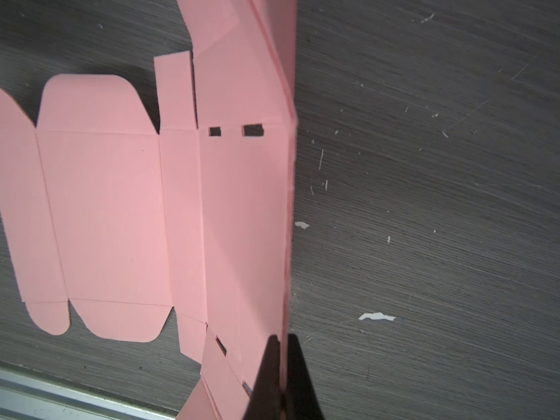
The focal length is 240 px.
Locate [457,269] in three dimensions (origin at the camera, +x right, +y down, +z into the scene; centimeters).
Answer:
(16.8, 5.2, 21.9)

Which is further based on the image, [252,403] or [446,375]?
[446,375]

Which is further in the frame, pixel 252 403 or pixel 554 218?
pixel 554 218

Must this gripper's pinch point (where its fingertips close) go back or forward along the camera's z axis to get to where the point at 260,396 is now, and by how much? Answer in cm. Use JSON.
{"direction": "back", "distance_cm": 3.1}

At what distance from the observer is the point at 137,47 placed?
0.638 feet

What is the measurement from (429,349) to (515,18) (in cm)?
28.2

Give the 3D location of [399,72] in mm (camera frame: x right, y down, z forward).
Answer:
(101, -108, 197)

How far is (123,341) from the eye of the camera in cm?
22.7

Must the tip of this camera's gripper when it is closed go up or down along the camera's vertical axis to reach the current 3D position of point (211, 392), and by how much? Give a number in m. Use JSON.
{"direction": "down", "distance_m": 0.076}

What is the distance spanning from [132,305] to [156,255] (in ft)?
0.182

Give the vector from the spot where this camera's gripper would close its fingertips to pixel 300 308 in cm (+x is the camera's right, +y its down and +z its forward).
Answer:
(1.9, 3.7, 12.9)

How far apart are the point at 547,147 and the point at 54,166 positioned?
1.355ft

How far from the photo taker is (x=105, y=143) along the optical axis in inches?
7.16

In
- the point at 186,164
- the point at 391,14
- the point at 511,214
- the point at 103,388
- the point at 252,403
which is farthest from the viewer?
the point at 103,388

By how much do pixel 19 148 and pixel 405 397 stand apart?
1.310 feet

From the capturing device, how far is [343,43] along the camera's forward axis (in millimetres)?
194

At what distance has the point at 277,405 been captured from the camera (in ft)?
0.204

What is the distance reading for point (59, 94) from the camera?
0.174 m

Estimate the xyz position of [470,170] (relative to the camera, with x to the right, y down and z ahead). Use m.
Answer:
(0.170, -0.033, 0.207)

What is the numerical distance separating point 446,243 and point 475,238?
2.7 centimetres

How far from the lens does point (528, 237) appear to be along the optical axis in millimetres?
215

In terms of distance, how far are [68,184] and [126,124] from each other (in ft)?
0.224

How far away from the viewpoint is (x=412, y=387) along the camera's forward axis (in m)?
0.233

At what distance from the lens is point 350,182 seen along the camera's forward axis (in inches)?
8.21

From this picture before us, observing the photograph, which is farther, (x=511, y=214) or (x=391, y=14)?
(x=511, y=214)

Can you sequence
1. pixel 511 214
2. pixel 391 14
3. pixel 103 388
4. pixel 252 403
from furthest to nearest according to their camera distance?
pixel 103 388 → pixel 511 214 → pixel 391 14 → pixel 252 403

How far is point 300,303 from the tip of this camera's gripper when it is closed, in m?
0.134
